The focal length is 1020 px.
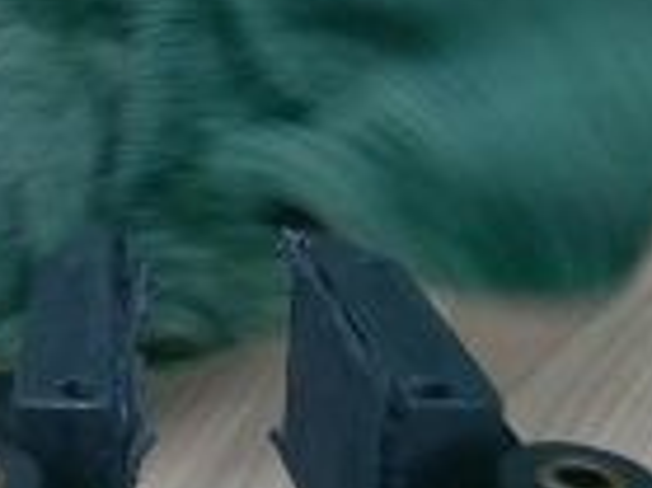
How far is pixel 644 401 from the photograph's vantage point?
0.544ft

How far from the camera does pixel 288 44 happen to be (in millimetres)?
140

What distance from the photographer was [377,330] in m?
0.088

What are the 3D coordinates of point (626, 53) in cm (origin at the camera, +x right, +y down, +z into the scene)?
(3.6, -2.4, 13.9)

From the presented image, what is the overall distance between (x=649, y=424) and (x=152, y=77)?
0.295ft

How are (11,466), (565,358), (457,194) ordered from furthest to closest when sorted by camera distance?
(565,358) > (457,194) > (11,466)

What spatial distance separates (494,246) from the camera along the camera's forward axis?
0.134 m

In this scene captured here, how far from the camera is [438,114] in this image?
0.446 ft

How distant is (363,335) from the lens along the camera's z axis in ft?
0.285

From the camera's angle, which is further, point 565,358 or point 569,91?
point 565,358

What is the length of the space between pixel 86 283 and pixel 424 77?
0.062 metres

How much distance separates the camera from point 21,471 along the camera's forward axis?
0.224ft

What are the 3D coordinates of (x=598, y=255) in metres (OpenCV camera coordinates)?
(0.035, 0.002, 0.147)

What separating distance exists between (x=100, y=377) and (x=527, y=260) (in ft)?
0.247

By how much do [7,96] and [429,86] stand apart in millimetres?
56

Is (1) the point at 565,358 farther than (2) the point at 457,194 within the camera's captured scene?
Yes

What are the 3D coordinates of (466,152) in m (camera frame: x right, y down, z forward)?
(0.017, -0.012, 0.136)

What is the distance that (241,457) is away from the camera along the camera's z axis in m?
0.151

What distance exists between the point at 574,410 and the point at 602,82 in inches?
2.03

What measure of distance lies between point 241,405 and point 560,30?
0.068 metres

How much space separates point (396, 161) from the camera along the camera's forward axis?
0.130 metres

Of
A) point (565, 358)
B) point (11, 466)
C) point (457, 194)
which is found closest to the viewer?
point (11, 466)
